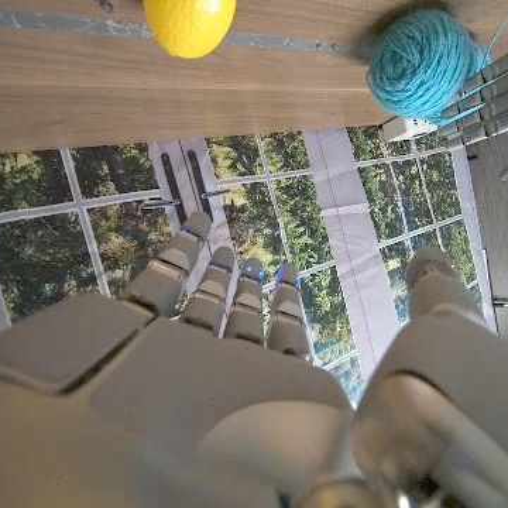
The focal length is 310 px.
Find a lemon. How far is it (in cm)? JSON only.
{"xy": [189, 23], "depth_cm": 21.9}
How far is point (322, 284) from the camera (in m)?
0.69
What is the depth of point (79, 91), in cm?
34.6
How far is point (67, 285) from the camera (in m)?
0.46
